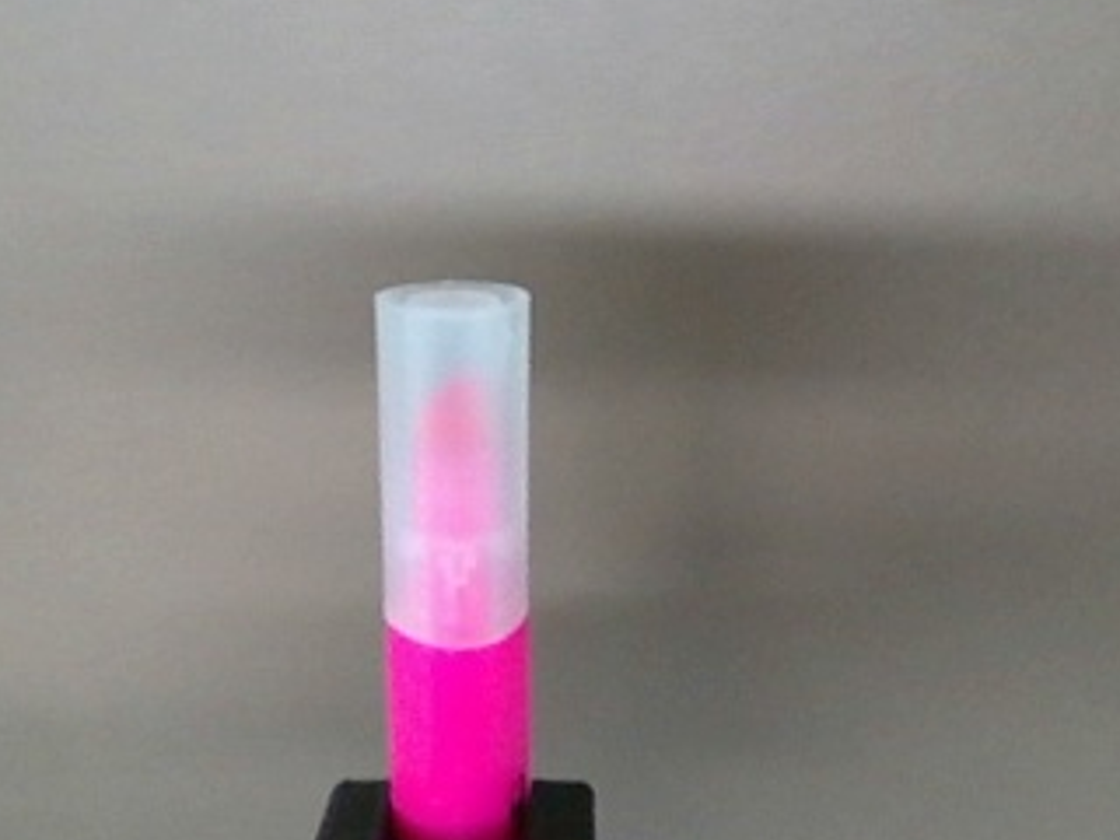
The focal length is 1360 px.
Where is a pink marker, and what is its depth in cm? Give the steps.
Pixel: (449, 337)
Endpoints: (390, 729), (526, 729)
Apparent span = 526 - 390 = 136 px
True span ≈ 1.5 cm
Distance from the camera = focal length * true span / apparent span = 1360 * 1.5 / 136 = 15.0 cm
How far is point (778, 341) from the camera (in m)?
0.256
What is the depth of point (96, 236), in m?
0.255
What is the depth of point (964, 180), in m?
0.248
